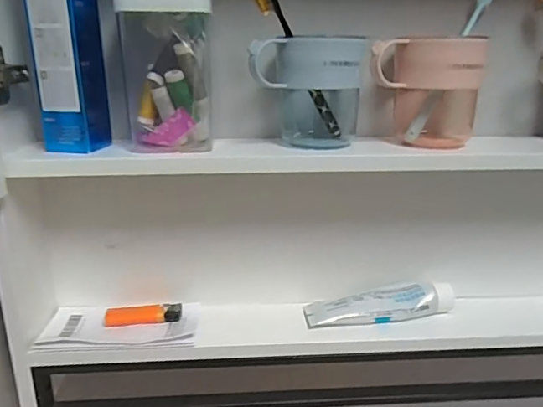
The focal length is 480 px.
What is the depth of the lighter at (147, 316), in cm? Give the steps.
Edge pixels: (104, 318), (182, 311)
Real span ≈ 8.5 cm
Span in pixels = √((182 − 104)² + (318 − 311)²) = 78 px
Distance from the camera = focal length × real span / span in pixels = 480 × 8.5 / 78 = 52.3 cm
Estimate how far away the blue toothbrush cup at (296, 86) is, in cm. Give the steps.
Edge pixels: (248, 61), (365, 61)
Real span ≈ 11.5 cm
Span in pixels = 365 − 248 = 117 px
Distance from the camera = focal length × real span / span in pixels = 480 × 11.5 / 117 = 47.2 cm
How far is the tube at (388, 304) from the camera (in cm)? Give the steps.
Edge pixels: (306, 320), (453, 292)
Real span ≈ 16.7 cm
Span in pixels = √((453 − 306)² + (320 − 292)²) = 150 px
Distance from the camera = focal length × real span / span in pixels = 480 × 16.7 / 150 = 53.4 cm
